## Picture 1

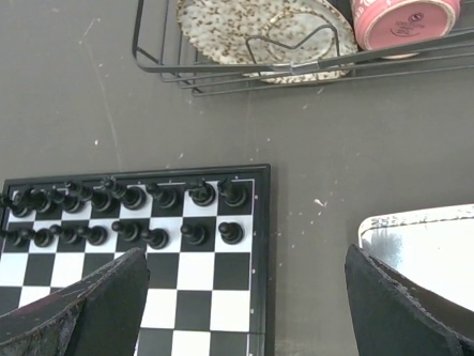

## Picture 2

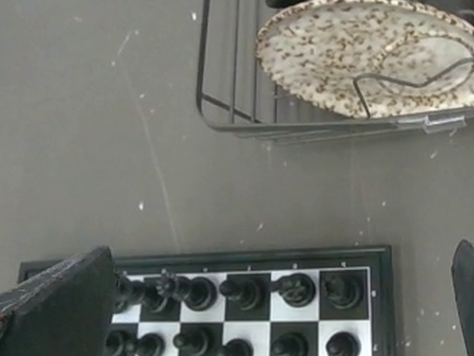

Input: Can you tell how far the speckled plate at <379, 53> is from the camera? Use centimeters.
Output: Looks like 36.5cm.
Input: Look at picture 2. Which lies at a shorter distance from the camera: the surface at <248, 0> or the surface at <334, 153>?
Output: The surface at <334, 153> is in front.
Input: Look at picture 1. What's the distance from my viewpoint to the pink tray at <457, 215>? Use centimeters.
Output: The pink tray at <457, 215> sits about 34.3cm away.
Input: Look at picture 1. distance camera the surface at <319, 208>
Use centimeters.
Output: Around 40.1cm.
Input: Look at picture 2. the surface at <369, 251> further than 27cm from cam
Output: Yes.
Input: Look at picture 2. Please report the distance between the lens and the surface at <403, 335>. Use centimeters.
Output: Looks like 37.7cm.
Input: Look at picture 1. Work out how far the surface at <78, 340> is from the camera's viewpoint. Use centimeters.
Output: It's roughly 8.8cm from the lens.
